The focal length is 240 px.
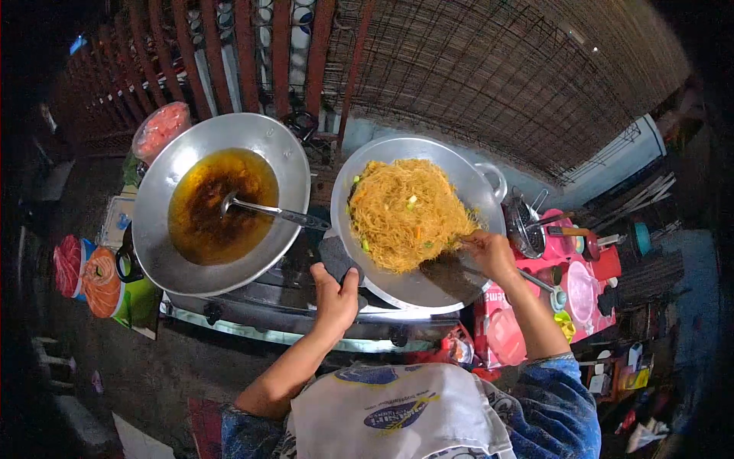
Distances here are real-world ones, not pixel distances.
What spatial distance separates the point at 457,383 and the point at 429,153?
478mm

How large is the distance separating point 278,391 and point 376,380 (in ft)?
0.439

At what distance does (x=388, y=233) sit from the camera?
16.07 inches

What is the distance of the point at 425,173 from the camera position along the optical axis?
1.427 feet

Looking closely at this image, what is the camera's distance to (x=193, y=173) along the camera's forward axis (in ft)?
1.323

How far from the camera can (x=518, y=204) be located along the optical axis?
0.703m

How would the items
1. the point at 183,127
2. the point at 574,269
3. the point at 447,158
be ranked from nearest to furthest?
the point at 447,158, the point at 183,127, the point at 574,269

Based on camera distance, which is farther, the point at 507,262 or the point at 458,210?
the point at 458,210

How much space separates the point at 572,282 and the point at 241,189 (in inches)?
46.03

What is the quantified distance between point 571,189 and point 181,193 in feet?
7.653

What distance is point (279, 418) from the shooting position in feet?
0.767

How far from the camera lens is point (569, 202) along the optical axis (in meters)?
1.568

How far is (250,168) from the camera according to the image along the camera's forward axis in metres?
0.441

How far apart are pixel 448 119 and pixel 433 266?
3.393ft

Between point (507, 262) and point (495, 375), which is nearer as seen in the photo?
point (507, 262)

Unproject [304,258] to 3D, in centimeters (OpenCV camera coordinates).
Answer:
(-14.3, 3.9, 45.4)

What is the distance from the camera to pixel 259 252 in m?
0.379

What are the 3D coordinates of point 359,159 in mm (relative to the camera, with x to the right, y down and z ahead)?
(-32, -158, 452)

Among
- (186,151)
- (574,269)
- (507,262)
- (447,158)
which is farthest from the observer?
(574,269)

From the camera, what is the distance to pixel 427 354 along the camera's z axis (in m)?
0.635

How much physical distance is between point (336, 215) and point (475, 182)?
13.37 inches

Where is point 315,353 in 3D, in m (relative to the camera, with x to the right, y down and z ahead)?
(-0.080, 0.151, 0.276)

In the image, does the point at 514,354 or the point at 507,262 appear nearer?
the point at 507,262
